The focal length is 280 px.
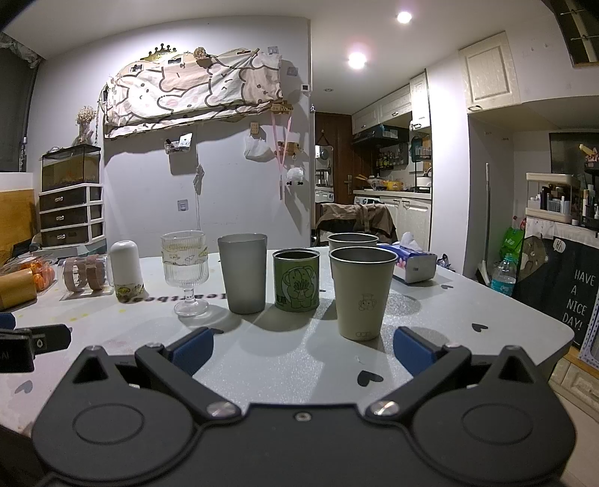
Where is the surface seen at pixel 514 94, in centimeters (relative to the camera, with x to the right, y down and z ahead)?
(113.1, -89.8, 98.7)

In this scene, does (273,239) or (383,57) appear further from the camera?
(383,57)

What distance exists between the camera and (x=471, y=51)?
45.90 inches

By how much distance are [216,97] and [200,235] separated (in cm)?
111.0

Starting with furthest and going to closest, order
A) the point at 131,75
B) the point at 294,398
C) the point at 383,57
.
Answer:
the point at 383,57, the point at 131,75, the point at 294,398

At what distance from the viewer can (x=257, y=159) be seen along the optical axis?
1302 millimetres

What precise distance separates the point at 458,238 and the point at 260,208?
1.312 metres

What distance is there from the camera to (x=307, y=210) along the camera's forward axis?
1418mm

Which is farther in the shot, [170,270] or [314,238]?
[314,238]

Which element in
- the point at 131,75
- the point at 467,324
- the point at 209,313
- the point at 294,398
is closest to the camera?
the point at 294,398

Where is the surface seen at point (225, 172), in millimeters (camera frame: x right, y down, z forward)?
(-394, -433, 1284)

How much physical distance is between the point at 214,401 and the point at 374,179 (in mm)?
3378

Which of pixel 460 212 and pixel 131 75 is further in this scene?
pixel 460 212

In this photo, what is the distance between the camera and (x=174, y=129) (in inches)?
45.79

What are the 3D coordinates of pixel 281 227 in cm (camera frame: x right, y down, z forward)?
(-12.4, -16.9, 140.9)

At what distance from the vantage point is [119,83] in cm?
99.8

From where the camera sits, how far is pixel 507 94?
3.394ft

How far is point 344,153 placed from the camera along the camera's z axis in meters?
3.445

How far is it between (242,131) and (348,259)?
1.155 metres

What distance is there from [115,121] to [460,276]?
157.6 cm

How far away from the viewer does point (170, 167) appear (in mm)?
1213

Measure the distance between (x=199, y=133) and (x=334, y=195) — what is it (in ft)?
8.211

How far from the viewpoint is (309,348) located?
316mm
